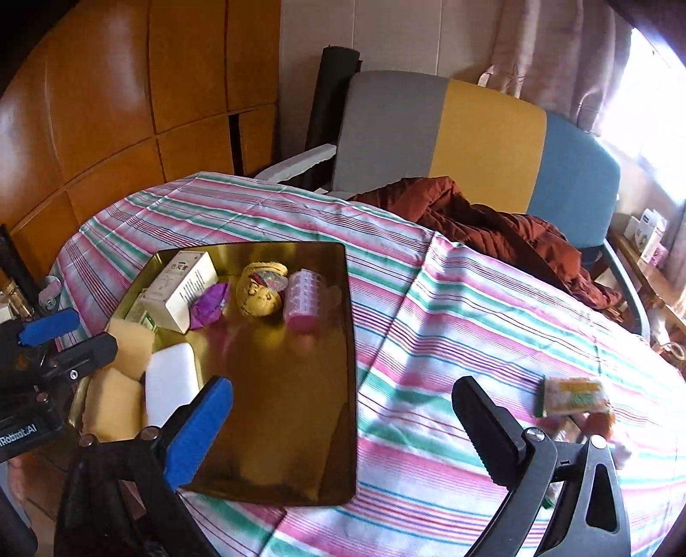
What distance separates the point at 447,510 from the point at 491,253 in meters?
0.478

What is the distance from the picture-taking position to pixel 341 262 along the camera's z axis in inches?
12.17

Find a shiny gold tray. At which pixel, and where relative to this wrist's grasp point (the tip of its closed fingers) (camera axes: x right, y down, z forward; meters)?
[300, 429], offset (-0.037, 0.077, 0.085)

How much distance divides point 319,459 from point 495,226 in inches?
21.48

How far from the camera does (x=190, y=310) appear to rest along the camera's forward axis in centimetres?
28.0

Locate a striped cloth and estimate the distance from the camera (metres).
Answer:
(429, 309), 0.330 metres

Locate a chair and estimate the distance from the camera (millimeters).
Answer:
(493, 142), 663 millimeters

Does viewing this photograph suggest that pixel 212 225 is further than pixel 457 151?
No

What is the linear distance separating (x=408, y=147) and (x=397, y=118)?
0.119 metres

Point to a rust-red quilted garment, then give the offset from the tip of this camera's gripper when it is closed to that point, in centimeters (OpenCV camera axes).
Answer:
(506,223), offset (35.2, -20.2, 34.1)

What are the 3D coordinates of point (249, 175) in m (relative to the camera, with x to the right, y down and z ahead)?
(-0.456, -0.625, 1.152)

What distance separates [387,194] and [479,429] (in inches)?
22.49

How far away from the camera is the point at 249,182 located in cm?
59.5

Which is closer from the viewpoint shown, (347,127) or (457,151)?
(457,151)

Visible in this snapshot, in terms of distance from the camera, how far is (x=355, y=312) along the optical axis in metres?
0.308

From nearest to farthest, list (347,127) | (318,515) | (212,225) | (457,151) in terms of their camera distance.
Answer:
(318,515), (212,225), (457,151), (347,127)

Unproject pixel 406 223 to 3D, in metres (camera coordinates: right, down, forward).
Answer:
(0.119, -0.144, 0.464)

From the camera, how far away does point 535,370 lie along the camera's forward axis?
0.258 metres

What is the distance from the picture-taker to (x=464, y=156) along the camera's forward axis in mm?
737

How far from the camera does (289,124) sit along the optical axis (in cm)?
119.6

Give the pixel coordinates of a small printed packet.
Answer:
[575,396]

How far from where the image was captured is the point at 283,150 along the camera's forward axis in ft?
4.318
